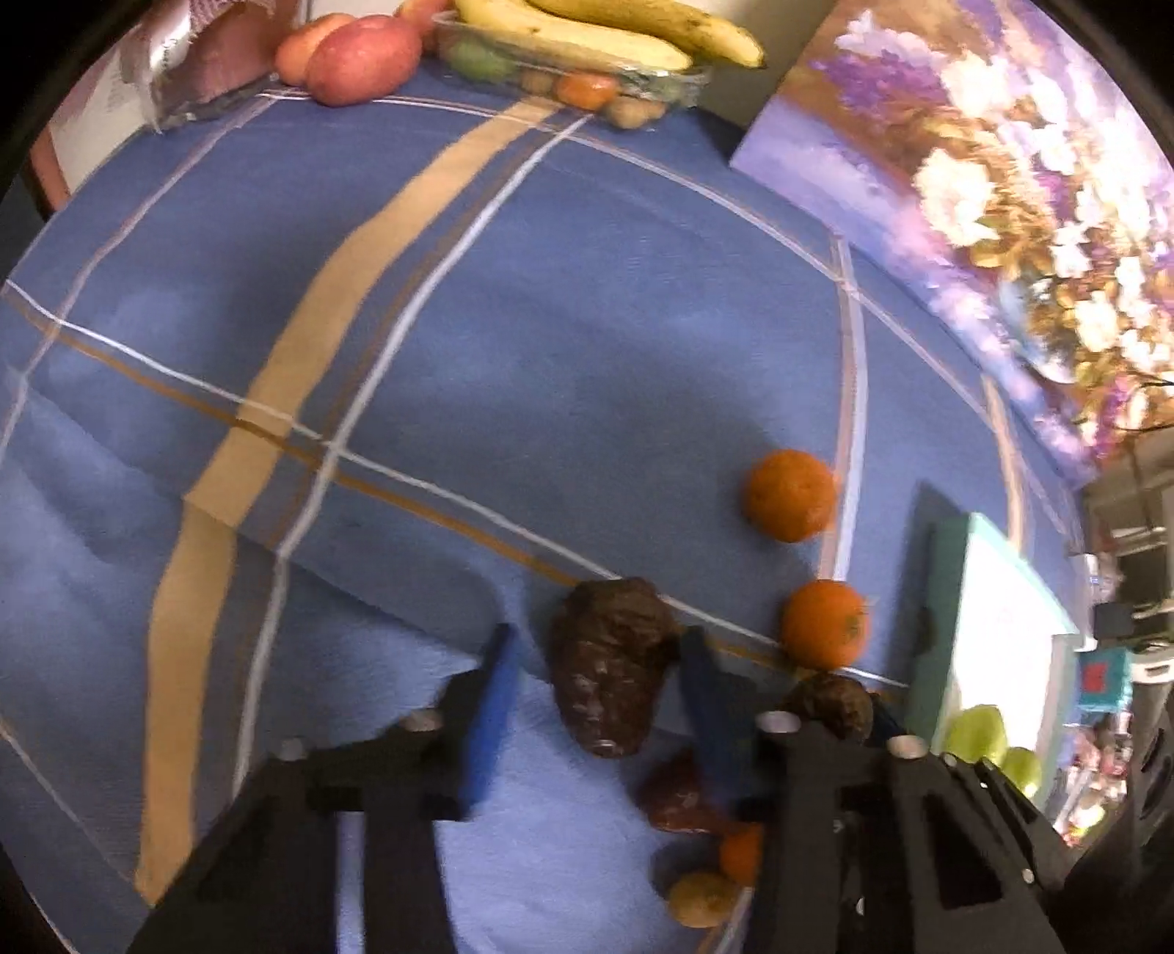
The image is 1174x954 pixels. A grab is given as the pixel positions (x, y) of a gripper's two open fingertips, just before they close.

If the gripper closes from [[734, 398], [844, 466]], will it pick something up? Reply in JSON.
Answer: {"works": false, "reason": "misses"}

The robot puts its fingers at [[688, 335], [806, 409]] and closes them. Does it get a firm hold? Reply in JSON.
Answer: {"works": false, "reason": "misses"}

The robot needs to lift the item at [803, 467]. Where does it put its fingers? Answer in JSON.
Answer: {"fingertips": [[718, 461], [835, 530]]}

